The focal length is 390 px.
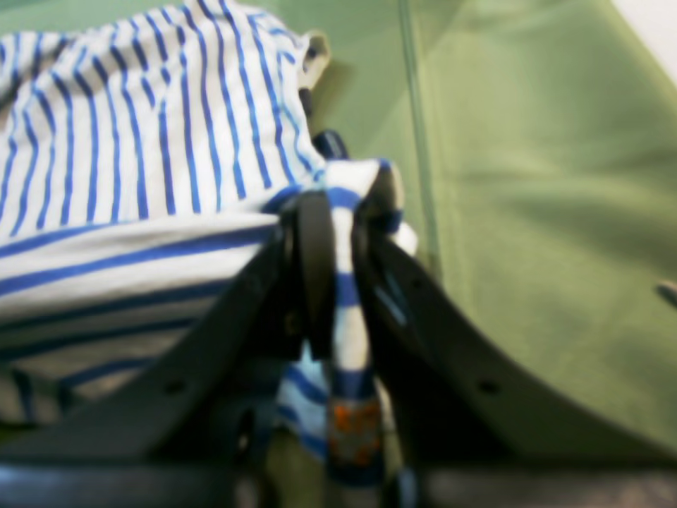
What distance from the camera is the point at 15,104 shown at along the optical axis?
1.091 ft

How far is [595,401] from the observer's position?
0.172m

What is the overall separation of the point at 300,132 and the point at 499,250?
0.501ft

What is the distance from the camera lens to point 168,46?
328mm

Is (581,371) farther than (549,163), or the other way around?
(549,163)

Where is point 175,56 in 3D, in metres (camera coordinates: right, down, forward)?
(-0.137, -0.167, 0.325)

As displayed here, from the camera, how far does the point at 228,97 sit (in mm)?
311

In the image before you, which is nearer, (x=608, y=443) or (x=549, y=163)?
(x=608, y=443)

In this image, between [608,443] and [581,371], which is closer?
[608,443]

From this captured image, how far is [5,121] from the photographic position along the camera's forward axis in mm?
334

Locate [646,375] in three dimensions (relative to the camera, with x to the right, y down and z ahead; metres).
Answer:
(0.140, 0.055, 0.175)

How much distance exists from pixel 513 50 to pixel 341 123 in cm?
15.0

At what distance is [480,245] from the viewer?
0.220 metres

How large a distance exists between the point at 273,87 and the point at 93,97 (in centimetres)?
15.7

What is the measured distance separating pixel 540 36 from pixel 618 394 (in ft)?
0.892

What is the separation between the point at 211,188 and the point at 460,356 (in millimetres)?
234

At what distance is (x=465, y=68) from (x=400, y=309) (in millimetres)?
288

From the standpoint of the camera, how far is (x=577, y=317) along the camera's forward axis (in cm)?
19.2

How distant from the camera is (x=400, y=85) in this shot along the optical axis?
0.305m

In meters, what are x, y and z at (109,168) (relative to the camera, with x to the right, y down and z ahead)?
(-0.170, -0.063, 0.285)

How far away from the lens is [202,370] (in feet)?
0.203

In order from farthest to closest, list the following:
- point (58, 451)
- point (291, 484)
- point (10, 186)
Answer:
1. point (10, 186)
2. point (291, 484)
3. point (58, 451)

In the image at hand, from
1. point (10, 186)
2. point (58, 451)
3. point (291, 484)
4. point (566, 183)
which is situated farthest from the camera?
point (10, 186)
